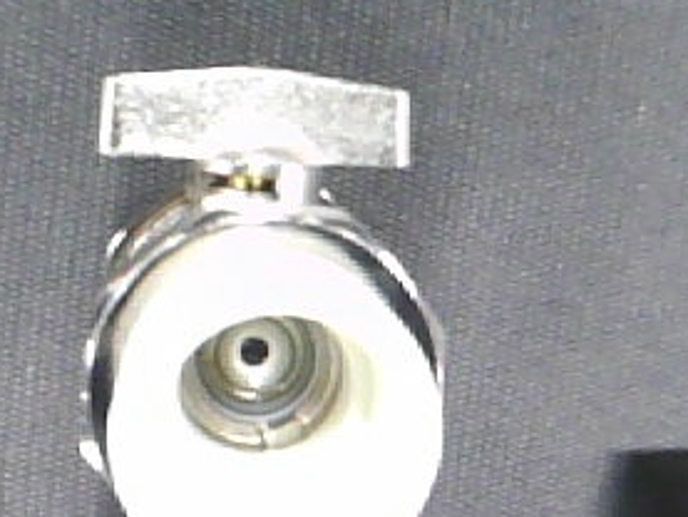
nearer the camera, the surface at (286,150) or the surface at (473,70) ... the surface at (286,150)
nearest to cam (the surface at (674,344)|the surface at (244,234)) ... the surface at (244,234)
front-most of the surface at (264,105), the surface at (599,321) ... the surface at (264,105)
